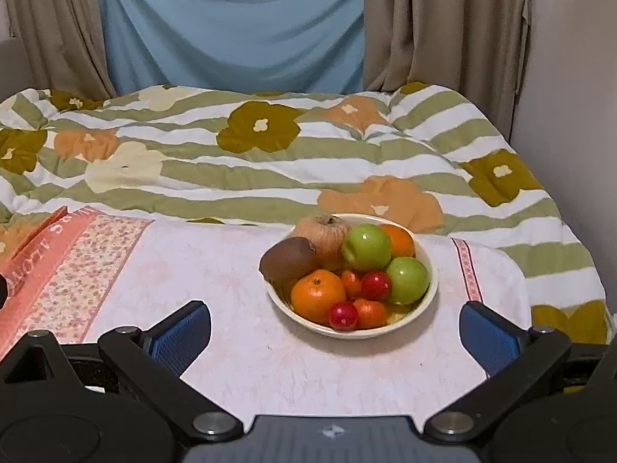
> 9 centimetres wide hole, the brown kiwi at [291, 258] pass or not
Yes or no?
yes
> What does the brown kiwi at [291, 258] measure lengthwise? Tell me briefly.
Approximately 6.4 centimetres.
> how far away is the brown kiwi at [291, 258] from the tan onion-like fruit at [327, 231]
Answer in a sentence.
That's roughly 5.8 centimetres.
